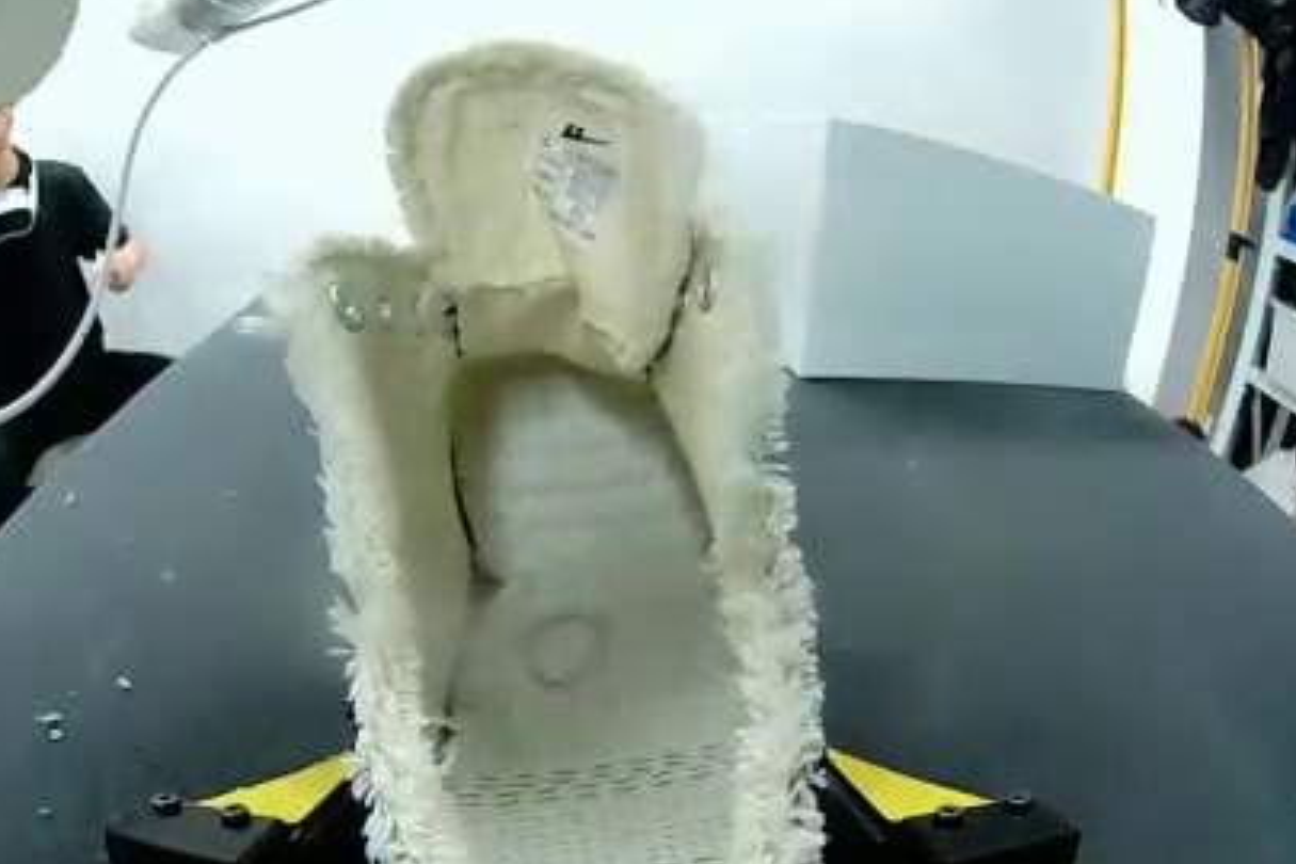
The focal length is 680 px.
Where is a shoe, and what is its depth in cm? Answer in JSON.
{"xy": [580, 734], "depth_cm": 13.0}
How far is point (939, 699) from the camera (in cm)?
15.4
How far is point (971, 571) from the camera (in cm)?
20.1
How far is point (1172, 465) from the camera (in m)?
0.287
